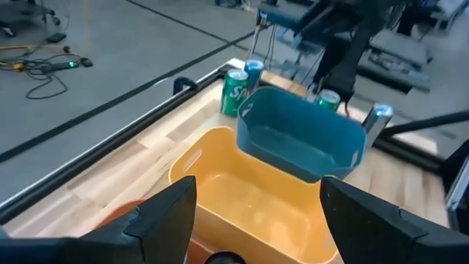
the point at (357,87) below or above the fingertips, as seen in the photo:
above
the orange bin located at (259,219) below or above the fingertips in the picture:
below
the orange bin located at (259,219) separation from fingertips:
15.8 inches
